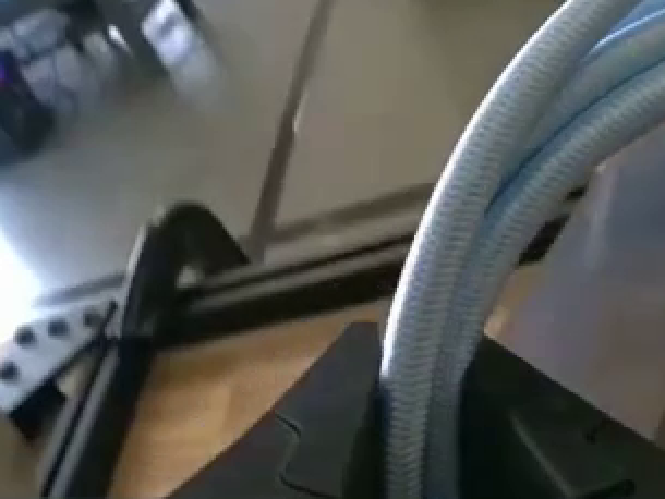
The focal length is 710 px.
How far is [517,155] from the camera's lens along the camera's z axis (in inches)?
3.29

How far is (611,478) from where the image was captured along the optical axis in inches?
2.43

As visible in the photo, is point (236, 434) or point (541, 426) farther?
point (236, 434)

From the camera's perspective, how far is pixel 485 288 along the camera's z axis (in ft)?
0.287

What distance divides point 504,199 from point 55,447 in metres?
0.247

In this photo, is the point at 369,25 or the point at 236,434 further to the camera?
the point at 369,25

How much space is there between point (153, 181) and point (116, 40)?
1085 mm

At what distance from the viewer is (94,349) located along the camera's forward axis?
31.4cm

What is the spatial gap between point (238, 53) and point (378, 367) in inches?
114.50

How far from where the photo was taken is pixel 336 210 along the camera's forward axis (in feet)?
6.052

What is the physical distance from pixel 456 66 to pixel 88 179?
144.0 cm

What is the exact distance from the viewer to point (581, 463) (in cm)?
6.5

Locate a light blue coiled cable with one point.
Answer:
(522, 208)

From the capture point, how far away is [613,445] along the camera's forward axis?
0.222ft

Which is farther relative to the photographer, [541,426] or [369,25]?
[369,25]

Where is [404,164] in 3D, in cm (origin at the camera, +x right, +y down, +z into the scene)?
(19.0, -22.4, 185.2)

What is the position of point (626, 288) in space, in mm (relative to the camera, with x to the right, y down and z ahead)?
(95, 13, 226)

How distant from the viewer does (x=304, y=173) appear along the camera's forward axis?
203.2 cm
